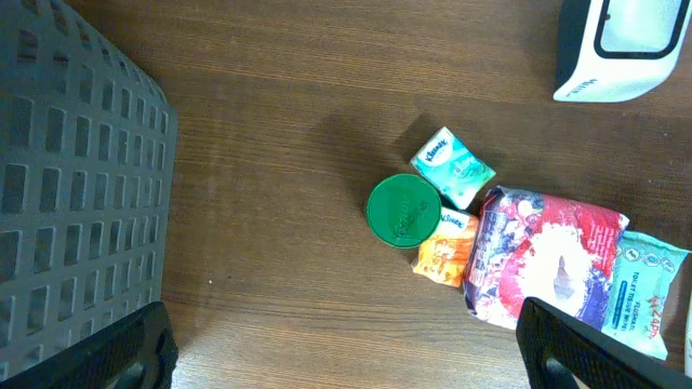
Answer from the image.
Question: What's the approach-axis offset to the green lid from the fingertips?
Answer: 20.4 centimetres

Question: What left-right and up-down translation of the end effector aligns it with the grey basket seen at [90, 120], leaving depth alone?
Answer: 18.5 centimetres left, then 1.1 centimetres up

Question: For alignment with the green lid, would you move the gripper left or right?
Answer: right

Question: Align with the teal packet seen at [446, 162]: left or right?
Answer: right

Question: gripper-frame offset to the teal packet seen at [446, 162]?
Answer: 10.1 centimetres right, then 5.6 centimetres down, then 26.8 centimetres forward

